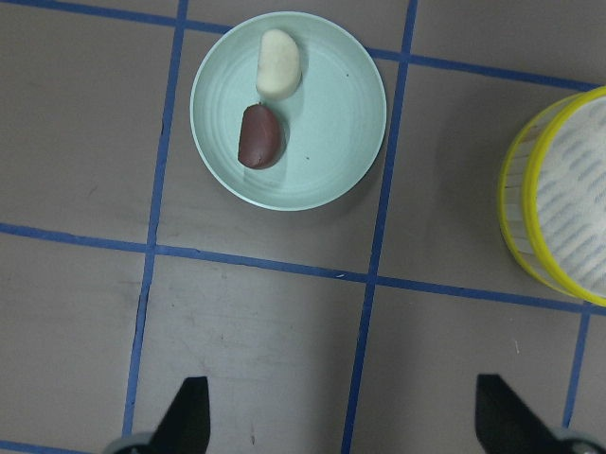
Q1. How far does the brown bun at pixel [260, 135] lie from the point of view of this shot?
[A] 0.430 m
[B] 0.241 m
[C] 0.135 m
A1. [A]

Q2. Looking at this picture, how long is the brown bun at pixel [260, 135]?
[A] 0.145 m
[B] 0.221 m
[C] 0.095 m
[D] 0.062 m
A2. [D]

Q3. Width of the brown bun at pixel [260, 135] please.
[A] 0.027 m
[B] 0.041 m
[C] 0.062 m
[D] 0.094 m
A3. [B]

